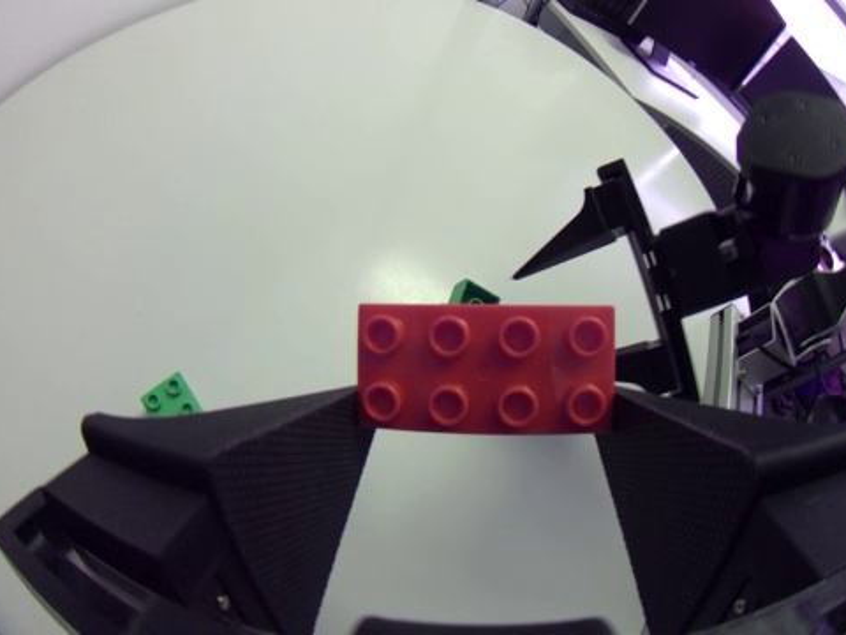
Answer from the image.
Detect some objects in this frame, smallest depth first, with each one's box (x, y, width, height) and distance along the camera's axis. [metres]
green toy brick: [141, 372, 60, 44]; 0.167 m
black computer monitor: [631, 0, 153, 92]; 0.981 m

